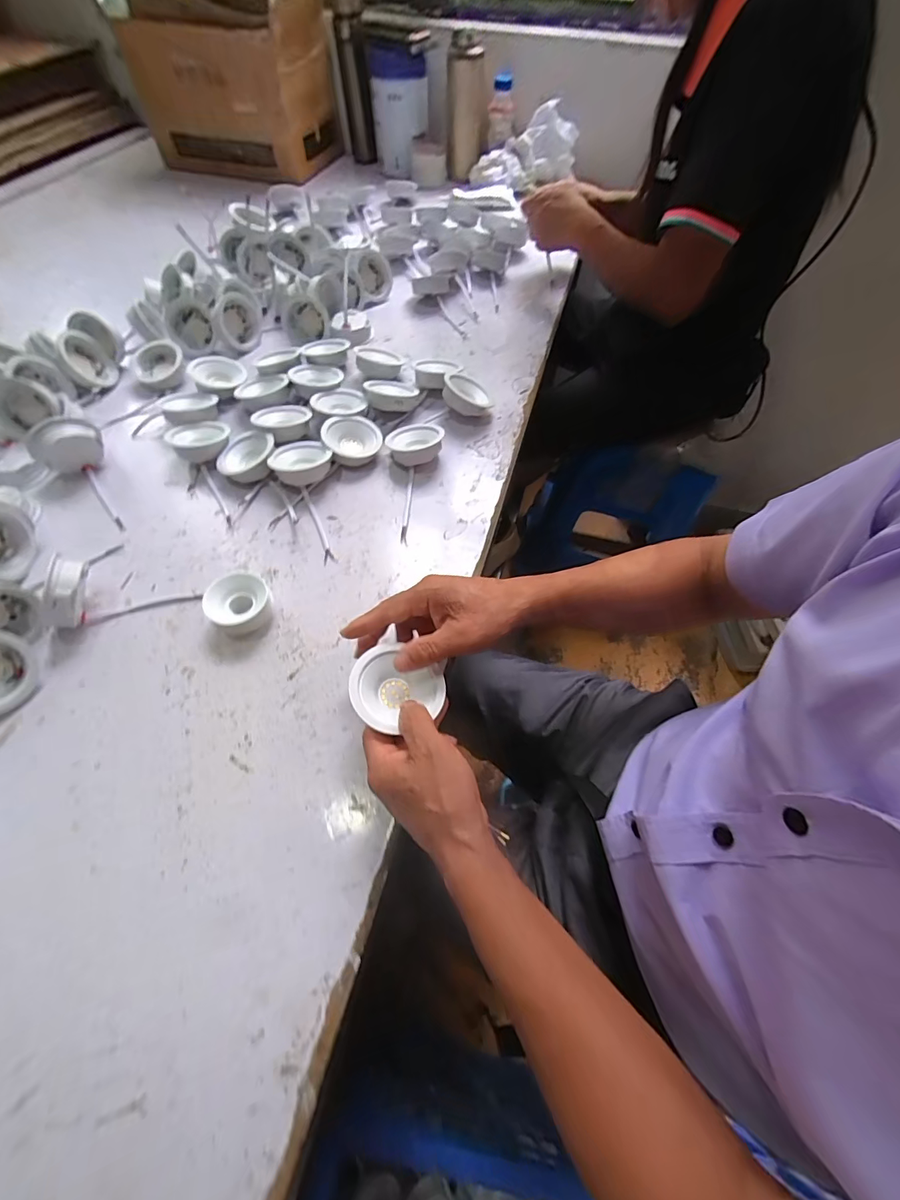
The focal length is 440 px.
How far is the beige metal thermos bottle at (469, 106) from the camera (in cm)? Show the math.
Edge pixels: (466, 30), (466, 180)
Actual size ≈ 34.1 cm
Apparent size = 180 - 30 = 150 px
Depth = focal length × actual size / apparent size = 440 × 34.1 / 150 = 100.0 cm
